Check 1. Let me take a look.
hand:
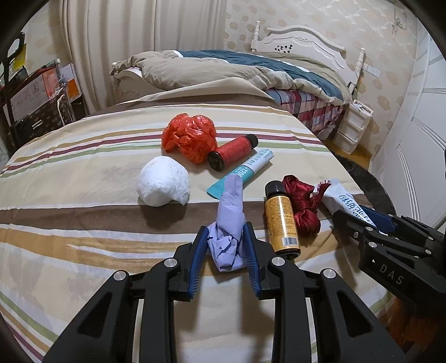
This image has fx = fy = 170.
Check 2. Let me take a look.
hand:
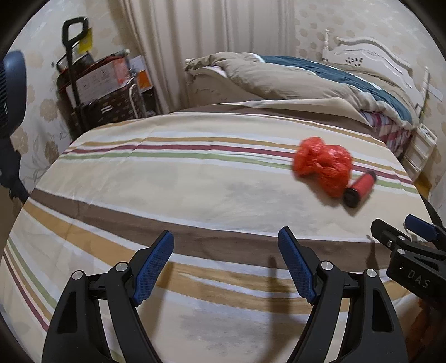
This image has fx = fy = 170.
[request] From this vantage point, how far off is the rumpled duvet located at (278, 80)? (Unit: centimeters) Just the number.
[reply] 41.0
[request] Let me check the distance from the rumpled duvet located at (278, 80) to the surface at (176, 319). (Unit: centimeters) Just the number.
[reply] 54.9
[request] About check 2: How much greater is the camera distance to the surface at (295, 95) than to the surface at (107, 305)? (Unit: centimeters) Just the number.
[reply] 27.5
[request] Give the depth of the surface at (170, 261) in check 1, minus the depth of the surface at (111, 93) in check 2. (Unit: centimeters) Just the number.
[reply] -60.3
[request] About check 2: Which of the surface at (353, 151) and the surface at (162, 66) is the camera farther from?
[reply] surface at (162, 66)
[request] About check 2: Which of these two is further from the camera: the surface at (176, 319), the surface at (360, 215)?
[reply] surface at (360, 215)
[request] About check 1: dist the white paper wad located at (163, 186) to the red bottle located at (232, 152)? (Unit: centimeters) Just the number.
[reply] 8.7
